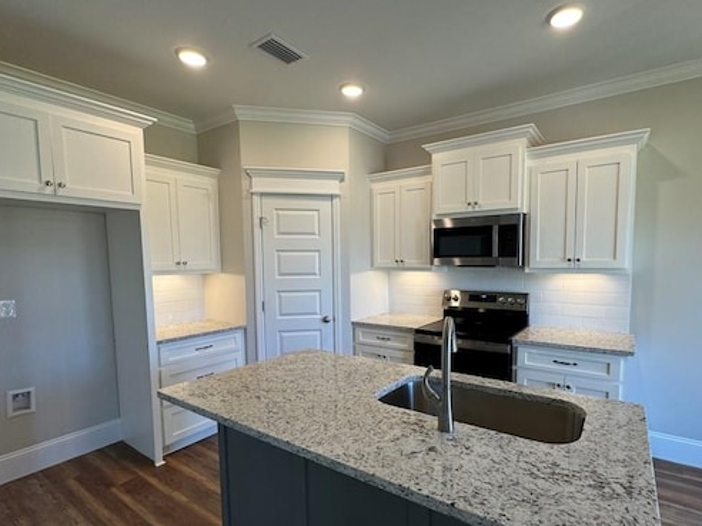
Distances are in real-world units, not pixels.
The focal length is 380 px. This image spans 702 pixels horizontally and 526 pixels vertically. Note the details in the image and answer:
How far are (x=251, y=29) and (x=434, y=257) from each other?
82.9 inches

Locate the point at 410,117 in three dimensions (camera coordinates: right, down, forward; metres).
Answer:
(0.58, -1.36, 3.69)

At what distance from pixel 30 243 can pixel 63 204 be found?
606mm

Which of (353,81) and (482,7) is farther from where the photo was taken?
(353,81)

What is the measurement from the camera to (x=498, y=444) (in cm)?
118

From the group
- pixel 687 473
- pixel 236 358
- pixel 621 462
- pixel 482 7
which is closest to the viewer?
pixel 621 462

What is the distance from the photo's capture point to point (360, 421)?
138cm

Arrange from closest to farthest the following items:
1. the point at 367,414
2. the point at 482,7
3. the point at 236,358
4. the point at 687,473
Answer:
the point at 367,414 < the point at 482,7 < the point at 687,473 < the point at 236,358

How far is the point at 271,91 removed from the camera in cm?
319

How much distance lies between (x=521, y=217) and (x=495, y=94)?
3.45 ft

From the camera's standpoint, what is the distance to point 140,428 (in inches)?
122

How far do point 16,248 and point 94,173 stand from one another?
0.86m

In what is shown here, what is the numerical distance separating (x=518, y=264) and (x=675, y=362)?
1360 mm

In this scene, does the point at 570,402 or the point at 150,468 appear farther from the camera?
the point at 150,468

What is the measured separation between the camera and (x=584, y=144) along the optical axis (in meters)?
2.71

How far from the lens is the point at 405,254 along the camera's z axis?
144 inches

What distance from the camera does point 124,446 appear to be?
322 centimetres

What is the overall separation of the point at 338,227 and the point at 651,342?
2.74m

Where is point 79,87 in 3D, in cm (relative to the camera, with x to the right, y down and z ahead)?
(-203, -131, 315)

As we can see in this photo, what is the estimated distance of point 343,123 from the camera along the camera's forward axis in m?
3.65

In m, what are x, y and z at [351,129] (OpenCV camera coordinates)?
(0.03, -1.25, 3.70)

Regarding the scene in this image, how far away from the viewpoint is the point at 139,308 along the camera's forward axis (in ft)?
9.76

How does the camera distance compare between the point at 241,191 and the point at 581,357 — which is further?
the point at 241,191
